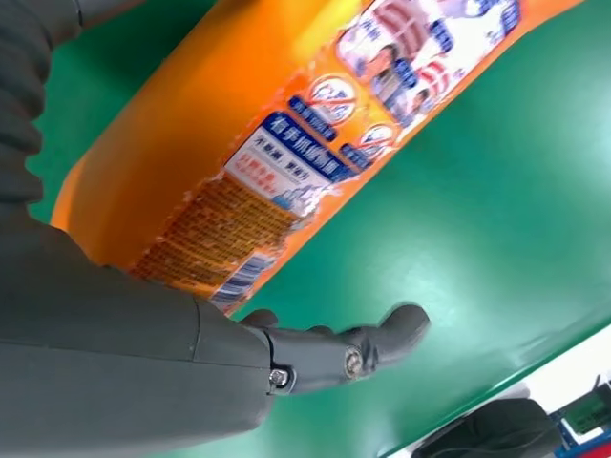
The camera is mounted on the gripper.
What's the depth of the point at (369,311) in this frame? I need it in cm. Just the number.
34.3
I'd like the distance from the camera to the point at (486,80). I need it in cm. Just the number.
21.5
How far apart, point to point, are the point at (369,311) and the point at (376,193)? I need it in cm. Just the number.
13.0
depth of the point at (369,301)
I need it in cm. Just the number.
33.2
